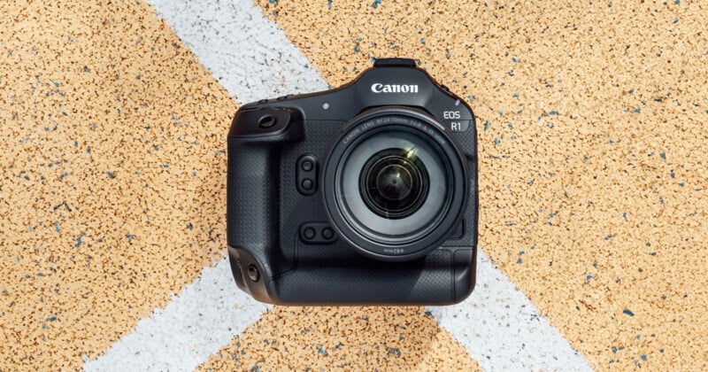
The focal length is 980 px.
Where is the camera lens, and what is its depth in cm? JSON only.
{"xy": [394, 184], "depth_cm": 58.6}
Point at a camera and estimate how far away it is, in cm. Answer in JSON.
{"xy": [356, 193], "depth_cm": 58.7}
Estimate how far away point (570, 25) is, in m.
0.689
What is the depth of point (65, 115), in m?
0.694
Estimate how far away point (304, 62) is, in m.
0.689
